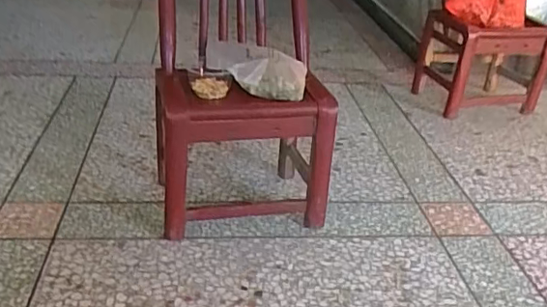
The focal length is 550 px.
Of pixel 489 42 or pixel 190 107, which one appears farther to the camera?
pixel 489 42

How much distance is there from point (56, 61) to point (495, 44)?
1.65m

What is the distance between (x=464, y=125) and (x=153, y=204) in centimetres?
110.3

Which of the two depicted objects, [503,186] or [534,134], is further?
[534,134]

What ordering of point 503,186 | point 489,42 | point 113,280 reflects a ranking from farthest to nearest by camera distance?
point 489,42 → point 503,186 → point 113,280

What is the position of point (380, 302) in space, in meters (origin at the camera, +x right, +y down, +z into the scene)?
(0.215, 0.300, 1.108)

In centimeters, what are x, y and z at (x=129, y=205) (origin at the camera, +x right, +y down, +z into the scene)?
(-35.0, 12.5, 133.6)

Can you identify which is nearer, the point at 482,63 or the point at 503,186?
the point at 503,186

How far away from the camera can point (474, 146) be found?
1747 mm

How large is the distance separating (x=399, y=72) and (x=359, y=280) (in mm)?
1279

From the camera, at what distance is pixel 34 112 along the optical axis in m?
1.72

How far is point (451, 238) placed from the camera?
1.32 m

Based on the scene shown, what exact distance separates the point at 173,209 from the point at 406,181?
0.69m

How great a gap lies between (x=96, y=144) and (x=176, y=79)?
50.2cm

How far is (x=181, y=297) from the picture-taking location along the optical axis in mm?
1092

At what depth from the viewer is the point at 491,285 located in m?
1.18

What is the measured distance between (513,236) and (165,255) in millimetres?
827

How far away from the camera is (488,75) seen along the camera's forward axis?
2.17m

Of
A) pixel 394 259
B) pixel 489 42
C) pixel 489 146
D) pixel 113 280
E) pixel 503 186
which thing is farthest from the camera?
pixel 489 42

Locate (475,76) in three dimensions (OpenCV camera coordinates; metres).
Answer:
(0.800, -0.305, 2.188)

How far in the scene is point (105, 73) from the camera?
205.2 centimetres

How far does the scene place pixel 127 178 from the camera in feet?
4.74

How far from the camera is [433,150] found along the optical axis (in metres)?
1.73
